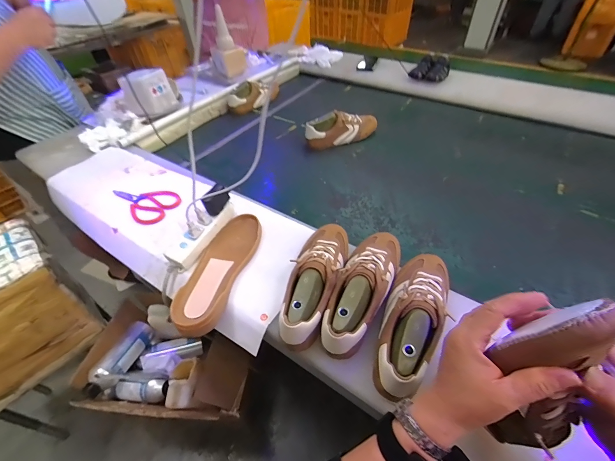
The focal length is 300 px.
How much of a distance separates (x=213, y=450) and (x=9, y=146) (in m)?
1.266

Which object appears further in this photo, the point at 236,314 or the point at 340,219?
the point at 340,219

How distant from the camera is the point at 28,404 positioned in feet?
3.587

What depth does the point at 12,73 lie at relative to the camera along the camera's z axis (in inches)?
36.24

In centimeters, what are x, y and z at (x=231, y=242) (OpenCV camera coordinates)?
(-15.9, 2.5, 62.9)

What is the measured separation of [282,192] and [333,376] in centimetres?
50.8

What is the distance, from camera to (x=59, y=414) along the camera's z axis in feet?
3.613

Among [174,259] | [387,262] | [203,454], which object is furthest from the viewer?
[203,454]

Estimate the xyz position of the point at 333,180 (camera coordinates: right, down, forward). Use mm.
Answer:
(73, -140, 848)

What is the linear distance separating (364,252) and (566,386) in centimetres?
33.6

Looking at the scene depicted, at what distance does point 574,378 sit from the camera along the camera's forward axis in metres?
0.229

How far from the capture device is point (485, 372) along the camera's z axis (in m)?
0.259

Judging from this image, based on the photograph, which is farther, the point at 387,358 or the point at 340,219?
the point at 340,219

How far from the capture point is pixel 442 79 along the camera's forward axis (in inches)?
49.66

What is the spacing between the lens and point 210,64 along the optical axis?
1.334 meters

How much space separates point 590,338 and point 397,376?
0.203 m

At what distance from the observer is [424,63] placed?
1275 mm

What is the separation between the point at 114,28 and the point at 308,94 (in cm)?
185.1

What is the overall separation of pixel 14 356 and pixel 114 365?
242 mm

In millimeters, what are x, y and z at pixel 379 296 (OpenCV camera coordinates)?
(112, 102, 465)

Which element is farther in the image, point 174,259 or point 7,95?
point 7,95

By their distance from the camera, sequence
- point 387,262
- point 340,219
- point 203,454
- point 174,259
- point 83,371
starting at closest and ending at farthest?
point 387,262 < point 174,259 < point 340,219 < point 83,371 < point 203,454

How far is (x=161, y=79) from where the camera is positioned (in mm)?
997
